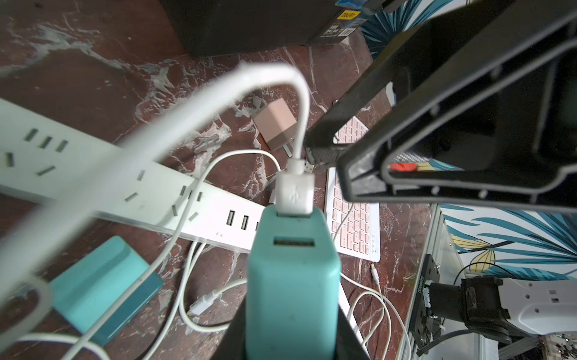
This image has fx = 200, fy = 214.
**Question:** Let me know whether the surface at (147, 192) is farther from the camera than 0.09 m. Format: JSON
**Answer:** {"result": true}

**Question:** Can you tell if the surface at (65, 277) is closer to the camera than the surface at (432, 293)? Format: JSON
**Answer:** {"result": true}

**Question:** Estimate the extra distance from the camera to the surface at (49, 311) compared with the surface at (419, 81). I need it in m. Format: JSON
**Answer:** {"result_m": 0.021}

**Question:** Give me the depth of the surface at (330, 164). I need it in m. Format: JSON
**Answer:** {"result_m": 0.102}

**Question:** The surface at (419, 81) and the surface at (432, 293): distance, in m? Format: JSON
**Answer:** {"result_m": 0.494}

**Question:** distance camera the surface at (202, 168)
I need it in m. Format: JSON
**Answer:** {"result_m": 0.196}

